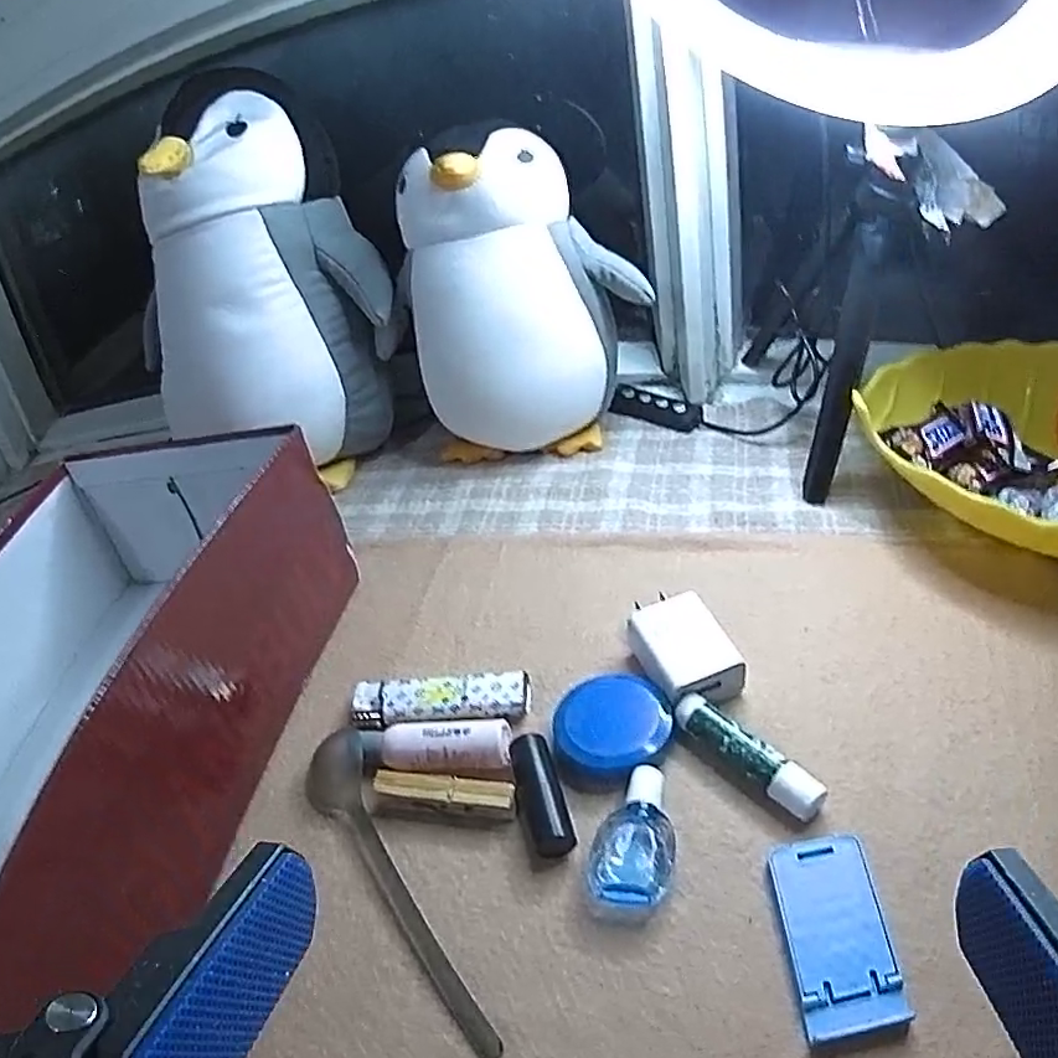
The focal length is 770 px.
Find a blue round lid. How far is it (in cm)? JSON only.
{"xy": [612, 728], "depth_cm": 30.2}
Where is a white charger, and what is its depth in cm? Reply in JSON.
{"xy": [680, 644], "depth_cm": 32.0}
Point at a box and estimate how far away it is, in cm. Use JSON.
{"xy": [53, 773], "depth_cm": 19.2}
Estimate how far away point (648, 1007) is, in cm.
23.4
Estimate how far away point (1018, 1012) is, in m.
0.084
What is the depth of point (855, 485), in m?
0.427
